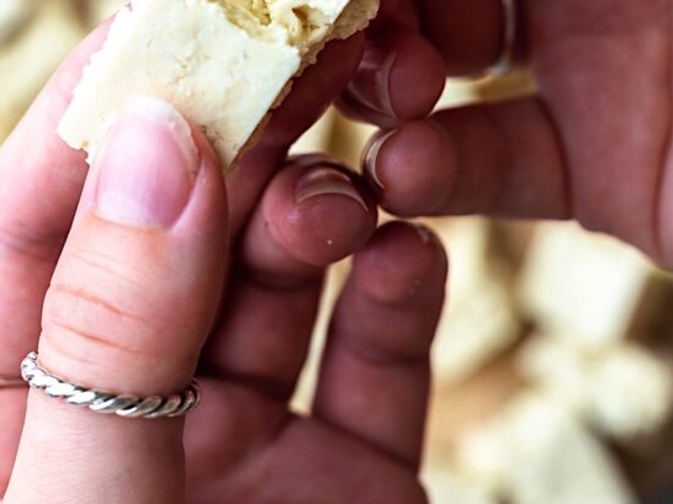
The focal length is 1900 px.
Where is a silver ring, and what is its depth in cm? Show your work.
Location: (110, 399)
Endpoints: (21, 378), (192, 409)
Apparent size = sqrt((192 - 21)**2 + (409 - 378)**2) = 174 px
Actual size ~ 2.0 cm
Depth = focal length * actual size / apparent size = 1900 * 2.0 / 174 = 21.8 cm
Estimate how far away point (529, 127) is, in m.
0.291
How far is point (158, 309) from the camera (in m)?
0.213
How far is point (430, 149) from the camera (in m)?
0.261
